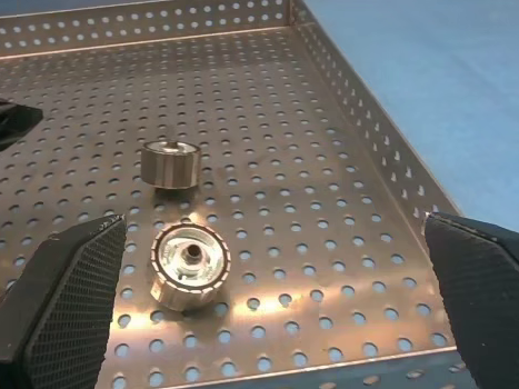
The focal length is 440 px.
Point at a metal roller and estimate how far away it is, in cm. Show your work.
Location: (169, 161)
Edges: (141, 164), (199, 164)
Size in pixels = 199 - 141 = 58 px
Actual size: about 3.3 cm
Distance = focal length * actual size / size in pixels = 440 * 3.3 / 58 = 25.0 cm
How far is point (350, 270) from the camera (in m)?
0.214
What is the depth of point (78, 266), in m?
0.076
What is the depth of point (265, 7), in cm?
44.8
